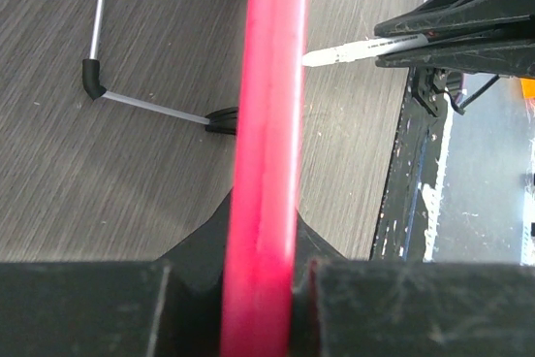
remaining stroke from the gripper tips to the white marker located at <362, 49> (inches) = 4.0
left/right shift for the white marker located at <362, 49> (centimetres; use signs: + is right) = +5.7
